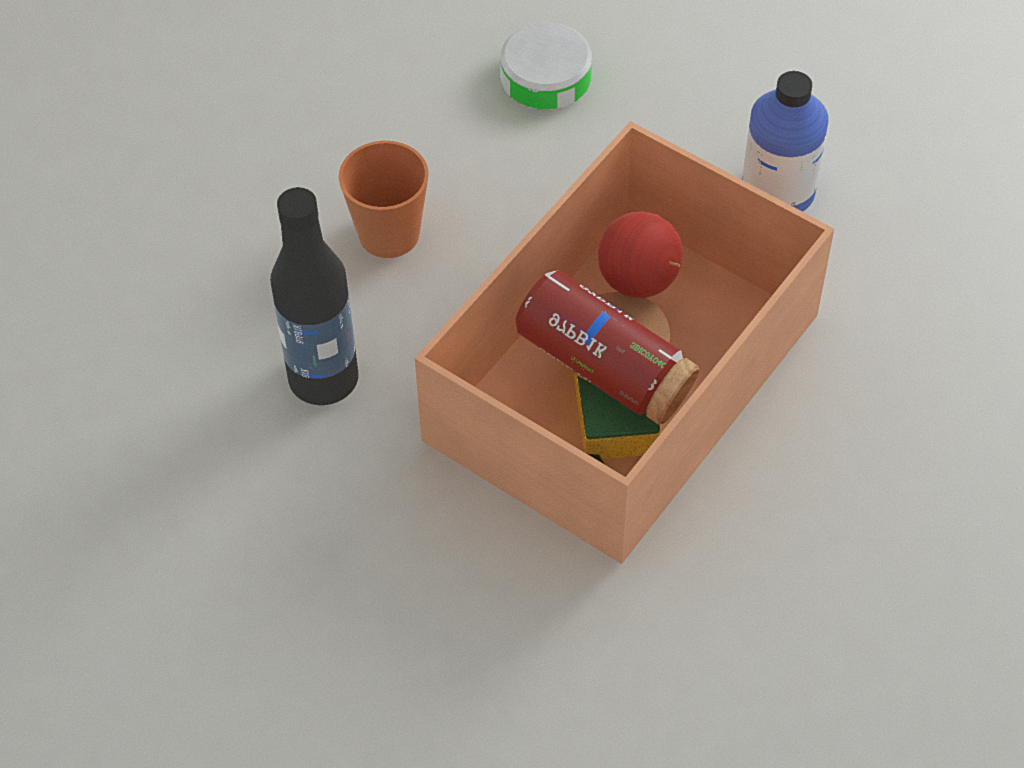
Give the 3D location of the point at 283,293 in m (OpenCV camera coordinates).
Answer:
(-0.178, -0.071, 1.580)

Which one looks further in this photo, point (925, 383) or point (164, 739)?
point (925, 383)

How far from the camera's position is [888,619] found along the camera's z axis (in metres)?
1.578

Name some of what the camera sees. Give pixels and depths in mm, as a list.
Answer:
- bottle (312,306): 1580 mm
- jar (606,346): 1589 mm

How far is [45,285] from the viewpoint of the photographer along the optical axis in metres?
1.768

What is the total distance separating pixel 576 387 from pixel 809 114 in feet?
1.010

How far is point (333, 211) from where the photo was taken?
1812 mm

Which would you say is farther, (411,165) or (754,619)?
(411,165)

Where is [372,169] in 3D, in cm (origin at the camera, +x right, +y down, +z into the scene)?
(-12.2, -18.7, 176.8)

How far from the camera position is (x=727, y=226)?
1.721 m

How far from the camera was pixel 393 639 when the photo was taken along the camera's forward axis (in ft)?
5.158

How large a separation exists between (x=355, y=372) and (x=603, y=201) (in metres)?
0.260

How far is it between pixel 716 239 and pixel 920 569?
13.39 inches

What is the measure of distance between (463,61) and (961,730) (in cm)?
78.6

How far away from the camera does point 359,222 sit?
174.2cm

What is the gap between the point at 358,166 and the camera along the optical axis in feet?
5.760

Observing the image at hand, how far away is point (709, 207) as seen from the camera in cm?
171.8

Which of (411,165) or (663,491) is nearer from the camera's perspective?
(663,491)
